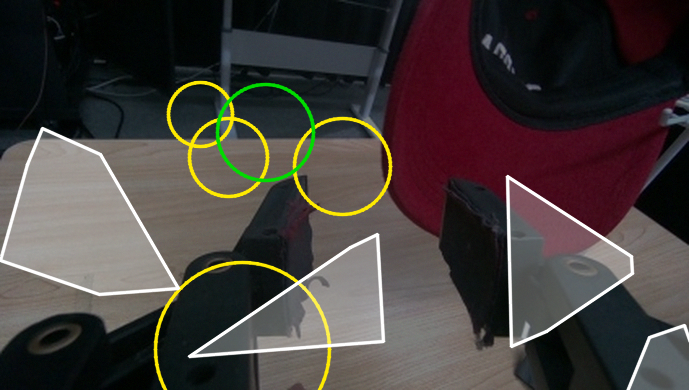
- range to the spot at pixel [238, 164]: 0.40 m
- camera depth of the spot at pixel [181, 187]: 0.35 m
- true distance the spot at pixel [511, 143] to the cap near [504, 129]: 0.01 m
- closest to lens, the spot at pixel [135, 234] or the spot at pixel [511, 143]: the spot at pixel [511, 143]
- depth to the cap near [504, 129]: 0.18 m
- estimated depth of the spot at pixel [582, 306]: 0.06 m
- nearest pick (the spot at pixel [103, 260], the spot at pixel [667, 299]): the spot at pixel [103, 260]
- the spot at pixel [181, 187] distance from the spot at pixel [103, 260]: 0.10 m
